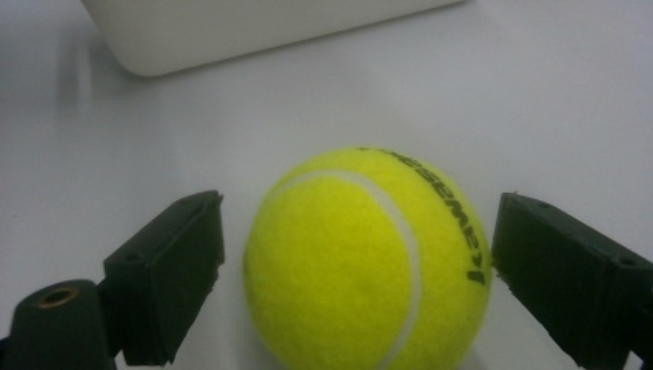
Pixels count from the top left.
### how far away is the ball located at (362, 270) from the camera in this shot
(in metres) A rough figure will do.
roughly 0.06 metres

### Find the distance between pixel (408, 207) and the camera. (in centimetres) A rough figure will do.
roughly 7 centimetres

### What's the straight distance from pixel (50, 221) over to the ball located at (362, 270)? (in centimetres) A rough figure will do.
roughly 15 centimetres

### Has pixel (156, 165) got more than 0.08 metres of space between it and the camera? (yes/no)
yes

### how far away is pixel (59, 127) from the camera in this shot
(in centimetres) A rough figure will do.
roughly 18 centimetres

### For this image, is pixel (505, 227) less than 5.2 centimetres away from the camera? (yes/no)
no

